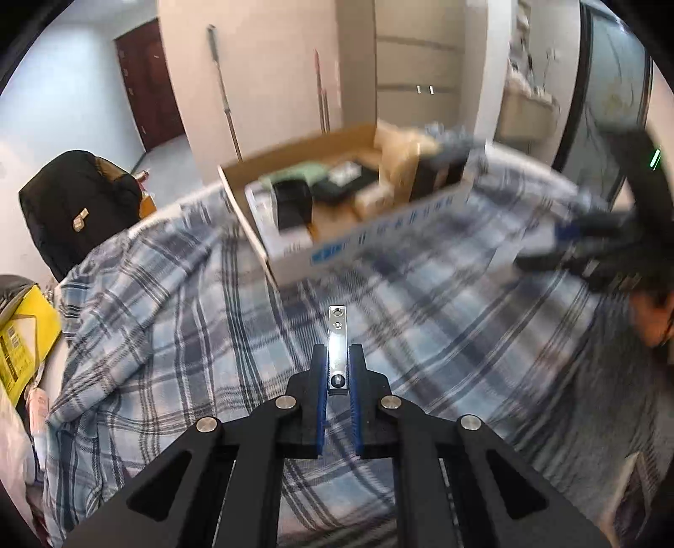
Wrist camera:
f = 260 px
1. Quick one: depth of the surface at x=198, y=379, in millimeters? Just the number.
162
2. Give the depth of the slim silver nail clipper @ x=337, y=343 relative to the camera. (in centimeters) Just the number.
11.9
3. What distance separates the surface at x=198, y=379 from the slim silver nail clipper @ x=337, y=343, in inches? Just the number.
4.7
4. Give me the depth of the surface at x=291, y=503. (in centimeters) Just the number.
10.1
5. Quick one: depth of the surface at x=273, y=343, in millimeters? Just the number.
179
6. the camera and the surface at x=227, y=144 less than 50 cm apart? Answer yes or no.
No.
